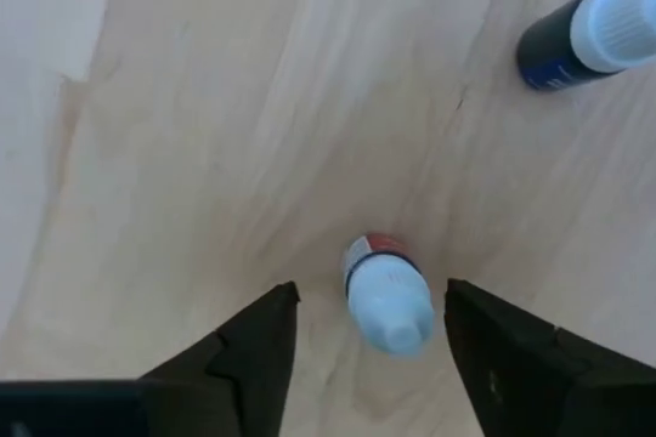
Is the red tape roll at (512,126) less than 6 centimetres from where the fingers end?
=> no red tape roll visible
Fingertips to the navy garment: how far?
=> navy garment not found
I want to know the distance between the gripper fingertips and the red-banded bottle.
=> around 2.7 centimetres
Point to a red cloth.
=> not in view
